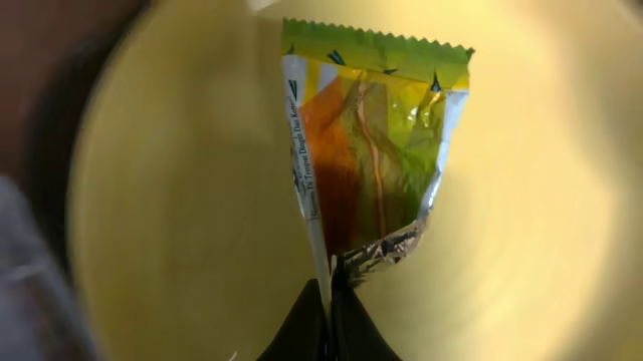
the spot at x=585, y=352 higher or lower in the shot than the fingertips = lower
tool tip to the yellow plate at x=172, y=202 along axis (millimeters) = 26
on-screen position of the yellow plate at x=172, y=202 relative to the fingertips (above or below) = above
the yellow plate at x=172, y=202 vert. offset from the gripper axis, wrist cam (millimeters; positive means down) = -17
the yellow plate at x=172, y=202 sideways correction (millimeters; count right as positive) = -51
